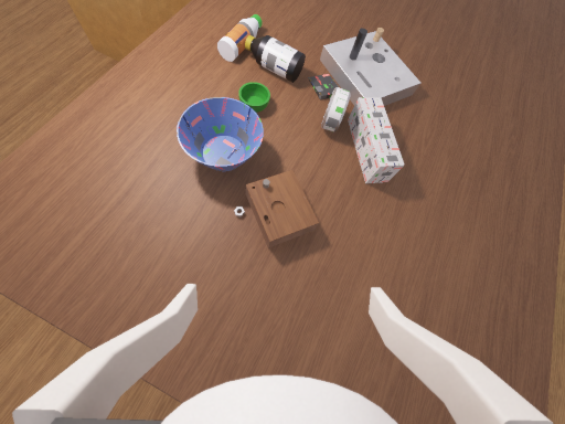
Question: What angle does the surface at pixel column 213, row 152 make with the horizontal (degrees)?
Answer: 0°

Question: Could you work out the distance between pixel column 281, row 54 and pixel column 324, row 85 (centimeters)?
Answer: 12.4 cm

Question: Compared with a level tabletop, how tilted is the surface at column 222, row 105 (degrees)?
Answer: 68°

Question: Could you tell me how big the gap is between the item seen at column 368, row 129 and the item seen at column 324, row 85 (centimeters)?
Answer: 7.1 cm

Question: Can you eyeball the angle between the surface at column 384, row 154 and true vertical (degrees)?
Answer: 90°

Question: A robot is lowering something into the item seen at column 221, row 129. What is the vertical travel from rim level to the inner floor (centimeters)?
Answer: 7.0 cm

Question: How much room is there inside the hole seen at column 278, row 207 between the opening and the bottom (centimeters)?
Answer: 0.5 cm

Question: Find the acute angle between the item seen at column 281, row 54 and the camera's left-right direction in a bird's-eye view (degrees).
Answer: 30°

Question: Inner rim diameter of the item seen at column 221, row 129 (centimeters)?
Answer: 14.6 cm

